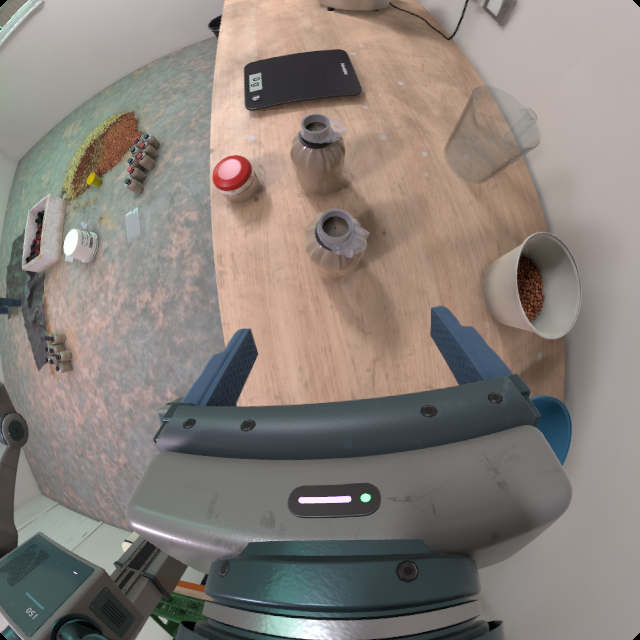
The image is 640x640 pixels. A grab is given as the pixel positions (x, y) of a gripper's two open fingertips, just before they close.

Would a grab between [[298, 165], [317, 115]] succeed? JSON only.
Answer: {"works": true}

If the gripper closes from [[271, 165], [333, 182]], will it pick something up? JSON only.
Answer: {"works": false, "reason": "misses"}

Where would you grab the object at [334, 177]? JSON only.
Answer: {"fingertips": [[282, 151], [354, 135]]}

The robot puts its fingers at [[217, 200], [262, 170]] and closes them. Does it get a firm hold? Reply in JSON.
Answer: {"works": true}

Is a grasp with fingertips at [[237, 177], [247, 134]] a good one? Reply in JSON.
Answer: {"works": false, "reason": "finger_hits_object"}

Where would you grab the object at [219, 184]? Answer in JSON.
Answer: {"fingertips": [[214, 195], [259, 165]]}

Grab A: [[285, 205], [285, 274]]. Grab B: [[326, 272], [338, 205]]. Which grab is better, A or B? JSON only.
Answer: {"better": "B", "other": "misses"}

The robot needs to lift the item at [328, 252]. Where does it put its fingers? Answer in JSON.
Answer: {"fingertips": [[326, 275], [341, 201]]}

